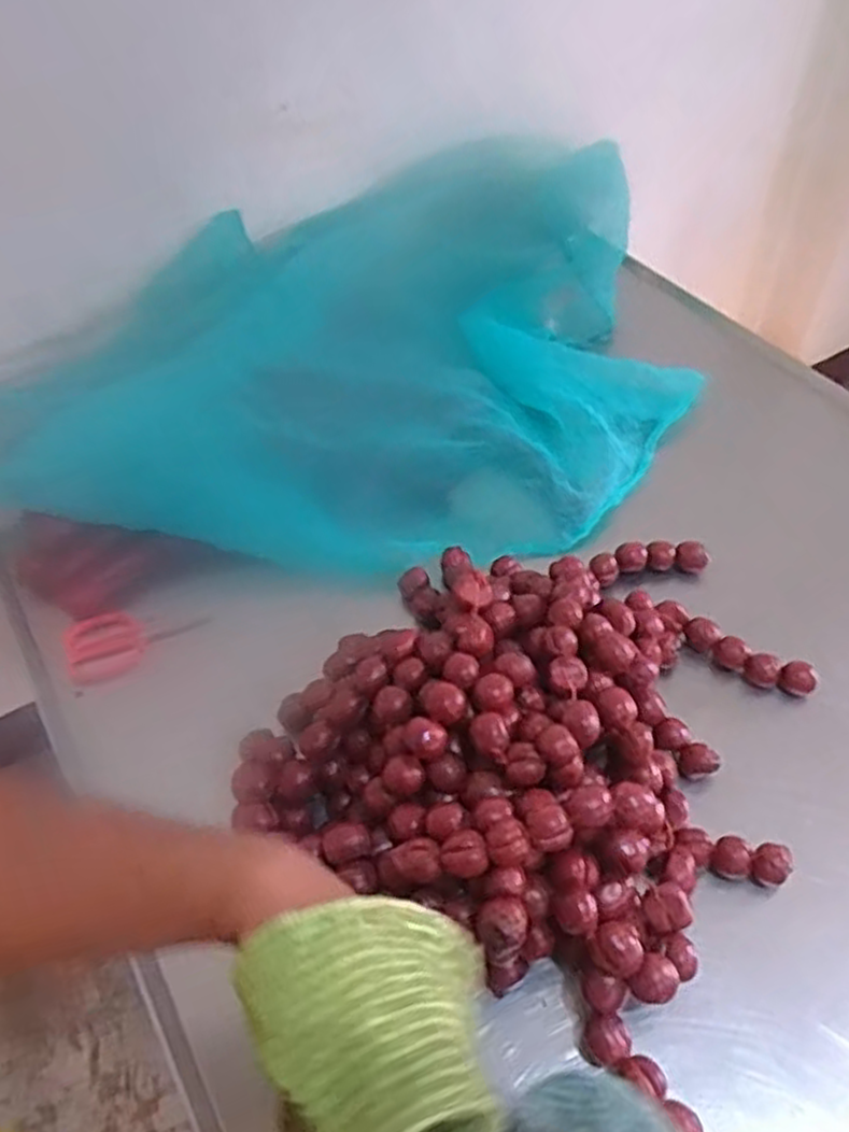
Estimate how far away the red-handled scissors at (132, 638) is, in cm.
86.5
